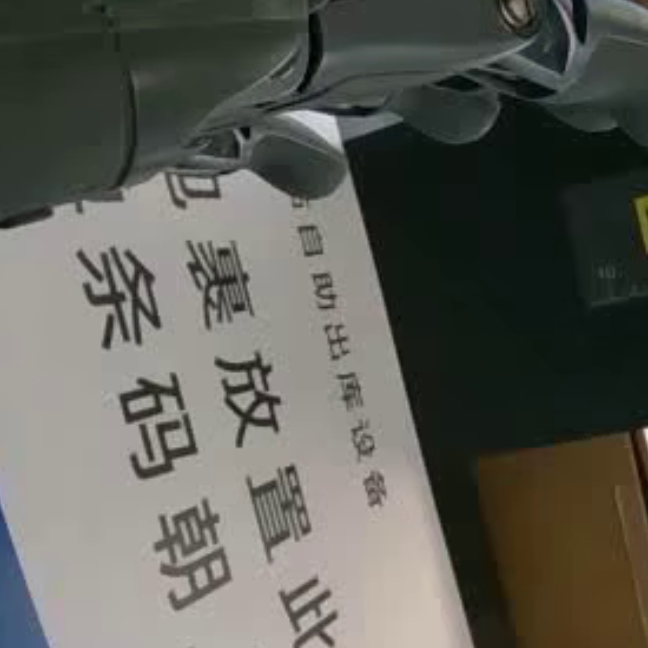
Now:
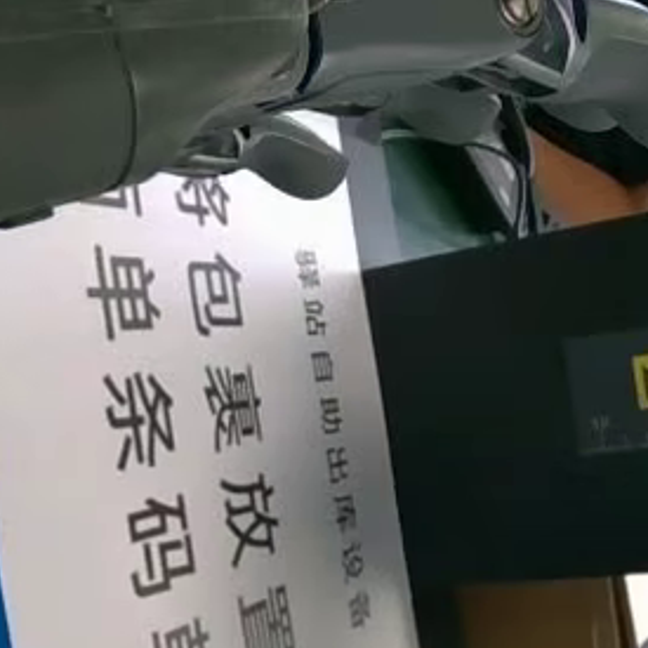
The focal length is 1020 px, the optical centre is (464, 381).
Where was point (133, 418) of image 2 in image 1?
[113, 294]
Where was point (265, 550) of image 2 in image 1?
[269, 429]
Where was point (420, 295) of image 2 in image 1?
[409, 162]
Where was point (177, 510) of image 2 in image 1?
[172, 389]
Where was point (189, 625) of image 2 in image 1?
[197, 507]
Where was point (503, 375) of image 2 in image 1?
[500, 235]
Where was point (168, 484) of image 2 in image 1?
[159, 362]
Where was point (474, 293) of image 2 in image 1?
[463, 151]
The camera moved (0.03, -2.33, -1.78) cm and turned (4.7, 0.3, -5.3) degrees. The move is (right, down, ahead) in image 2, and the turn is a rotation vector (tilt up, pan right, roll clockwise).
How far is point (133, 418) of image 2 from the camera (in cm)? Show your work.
In image 1: (113, 294)
Lens distortion: small
With the camera's turn undone = (113, 294) rotated by (-4.7, -0.3, 5.3) degrees = (114, 346)
Disparity in y = 346 − 418 = -72 px
Pixels from centre = 346 − 381 = -35 px
Depth = (focal length × move down − pixels from centre × move ahead) ÷ disparity = (1020 × (-2.33) − (-35) × (-1.78)) ÷ (-72) = (-2376.6 − 62.3) ÷ (-72) = -2438.9 ÷ (-72) = 33.9 cm
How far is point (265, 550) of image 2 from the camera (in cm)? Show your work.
In image 1: (269, 429)
Lens distortion: small
With the camera's turn undone = (269, 429) rotated by (-4.7, -0.3, 5.3) degrees = (255, 495)
Disparity in y = 495 − 550 = -55 px
Pixels from centre = 495 − 381 = 114 px
Depth = (focal length × move down − pixels from centre × move ahead) ÷ disparity = (1020 × (-2.33) − 114 × (-1.78)) ÷ (-55) = (-2376.6 − (-202.92)) ÷ (-55) = -2173.68 ÷ (-55) = 39.5 cm
